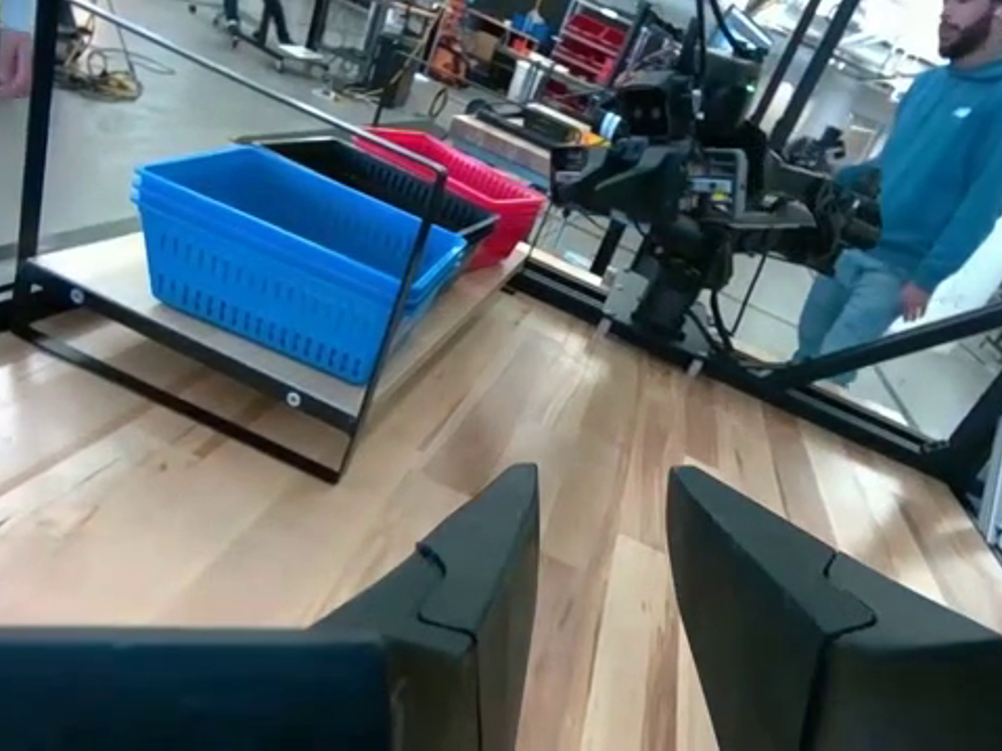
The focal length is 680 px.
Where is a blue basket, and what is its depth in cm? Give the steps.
Pixel: (281, 249)
Edges: (133, 192), (391, 302)
Size in the image = √((391 − 133)² + (302 − 192)²) = 280 px
Actual size ≈ 14.7 cm
Depth = focal length × actual size / size in the image = 680 × 14.7 / 280 = 35.7 cm
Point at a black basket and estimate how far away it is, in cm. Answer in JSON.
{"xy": [396, 183], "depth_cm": 56.0}
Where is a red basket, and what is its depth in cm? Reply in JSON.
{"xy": [521, 199], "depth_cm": 62.3}
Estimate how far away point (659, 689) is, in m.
0.337
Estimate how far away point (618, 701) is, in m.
0.320
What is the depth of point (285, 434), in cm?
39.1
